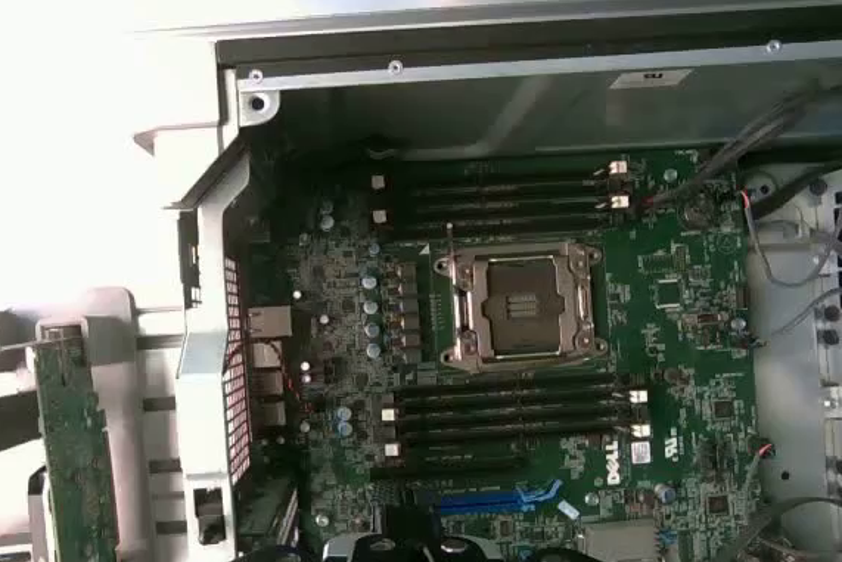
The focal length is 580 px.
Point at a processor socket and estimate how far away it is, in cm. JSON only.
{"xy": [522, 301], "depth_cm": 35.3}
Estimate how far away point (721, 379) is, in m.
0.36
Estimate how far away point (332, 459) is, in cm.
35.3
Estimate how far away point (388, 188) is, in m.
0.35
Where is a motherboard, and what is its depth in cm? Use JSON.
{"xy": [506, 347], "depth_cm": 35.2}
